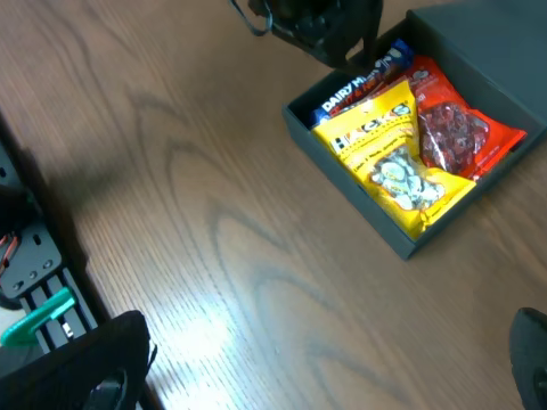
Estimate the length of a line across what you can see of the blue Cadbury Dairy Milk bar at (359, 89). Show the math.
True span ≈ 13.1 cm
Edges: (323, 121), (409, 47)
Span in the image = √((409 − 323)² + (121 − 47)²) = 113 px
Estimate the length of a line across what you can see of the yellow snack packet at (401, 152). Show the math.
True span ≈ 13.9 cm
Edges: (359, 105), (449, 206)
Span in the image = √((449 − 359)² + (206 − 105)²) = 135 px
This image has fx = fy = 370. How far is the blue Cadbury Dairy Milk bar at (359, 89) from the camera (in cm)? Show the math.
Depth = focal length × true span ÷ span in the image = 370 × 13.1 ÷ 113 = 42.9 cm
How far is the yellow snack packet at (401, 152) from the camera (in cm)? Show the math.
Depth = focal length × true span ÷ span in the image = 370 × 13.9 ÷ 135 = 38.1 cm
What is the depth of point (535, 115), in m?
0.364
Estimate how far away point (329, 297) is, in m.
0.400
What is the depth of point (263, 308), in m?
0.402
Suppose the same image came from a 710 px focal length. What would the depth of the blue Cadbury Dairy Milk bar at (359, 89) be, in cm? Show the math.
Depth = focal length × true span ÷ span in the image = 710 × 13.1 ÷ 113 = 82.3 cm
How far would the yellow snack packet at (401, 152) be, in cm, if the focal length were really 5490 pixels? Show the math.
Depth = focal length × true span ÷ span in the image = 5490 × 13.9 ÷ 135 = 565.3 cm
